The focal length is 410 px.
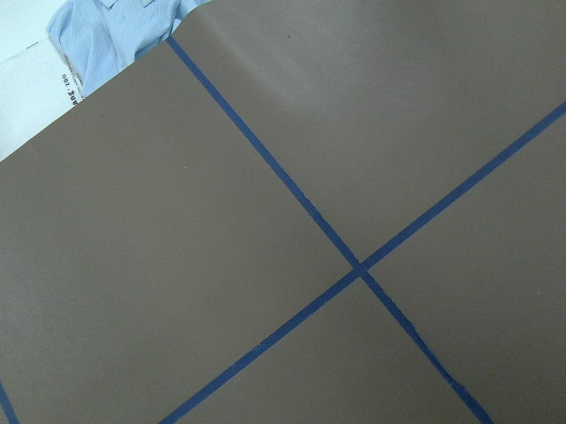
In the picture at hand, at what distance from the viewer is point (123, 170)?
0.507 m

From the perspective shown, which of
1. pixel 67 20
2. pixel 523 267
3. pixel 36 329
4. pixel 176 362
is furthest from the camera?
pixel 67 20

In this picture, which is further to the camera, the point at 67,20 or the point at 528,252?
the point at 67,20

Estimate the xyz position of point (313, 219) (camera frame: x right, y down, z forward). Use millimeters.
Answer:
(33, 6, 454)

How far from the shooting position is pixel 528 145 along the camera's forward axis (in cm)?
43.9

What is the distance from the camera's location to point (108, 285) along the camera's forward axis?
0.472 metres

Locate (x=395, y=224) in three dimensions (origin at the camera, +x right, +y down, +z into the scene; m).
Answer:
(0.120, 0.011, 0.439)

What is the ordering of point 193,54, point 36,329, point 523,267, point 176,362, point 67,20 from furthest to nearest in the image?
point 67,20, point 193,54, point 36,329, point 176,362, point 523,267

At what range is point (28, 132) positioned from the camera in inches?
26.09

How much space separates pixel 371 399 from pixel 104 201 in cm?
37.5

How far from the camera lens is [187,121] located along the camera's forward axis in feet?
1.677

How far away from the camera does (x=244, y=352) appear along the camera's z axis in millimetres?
429

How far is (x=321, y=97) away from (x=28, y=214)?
39.0 cm

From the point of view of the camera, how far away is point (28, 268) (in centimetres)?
49.3

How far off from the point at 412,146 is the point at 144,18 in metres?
0.467

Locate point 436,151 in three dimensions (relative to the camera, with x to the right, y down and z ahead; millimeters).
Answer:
(168, -69, 453)

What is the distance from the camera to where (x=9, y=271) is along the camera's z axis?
19.53 inches

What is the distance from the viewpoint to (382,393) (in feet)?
1.308

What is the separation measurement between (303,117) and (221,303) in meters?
0.235

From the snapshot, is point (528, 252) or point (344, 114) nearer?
point (528, 252)

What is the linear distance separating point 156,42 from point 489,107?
47.9 centimetres

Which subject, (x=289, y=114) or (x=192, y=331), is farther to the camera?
(x=289, y=114)

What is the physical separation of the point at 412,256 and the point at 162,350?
284 mm
